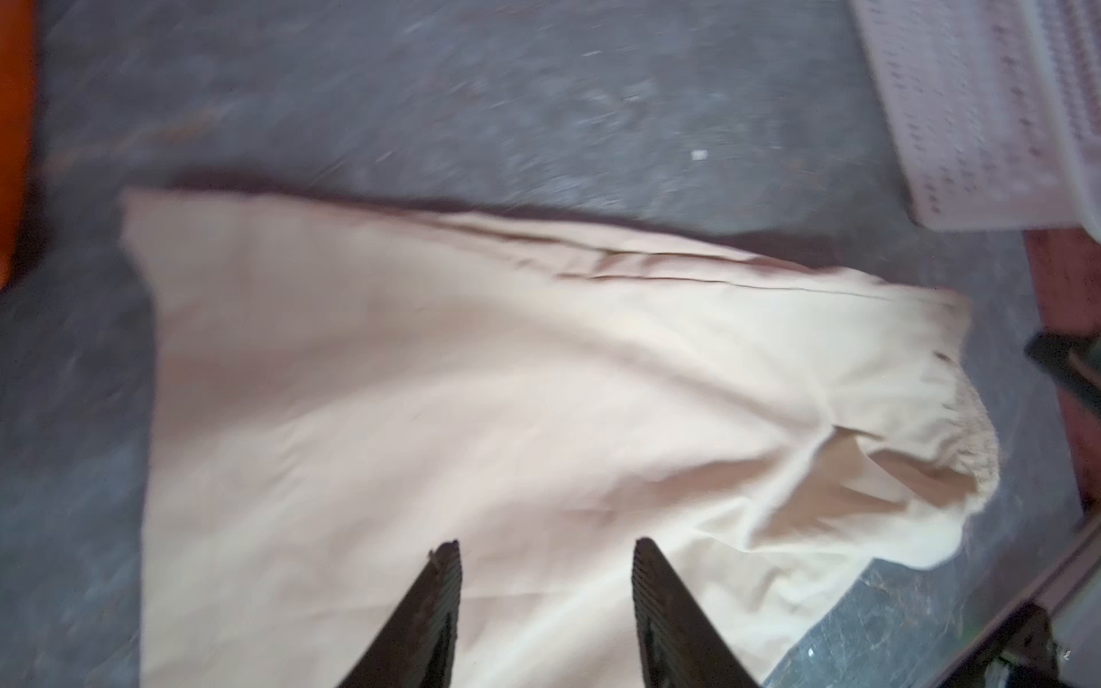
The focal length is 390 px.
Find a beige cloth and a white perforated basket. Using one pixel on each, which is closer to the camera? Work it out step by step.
Beige cloth: pixel (537, 390), depth ≈ 21.8 cm
White perforated basket: pixel (988, 70), depth ≈ 28.4 cm
Depths: 21.8 < 28.4
Answer: beige cloth
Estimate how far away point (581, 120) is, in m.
0.248
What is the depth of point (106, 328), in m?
0.159
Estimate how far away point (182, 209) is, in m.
0.172
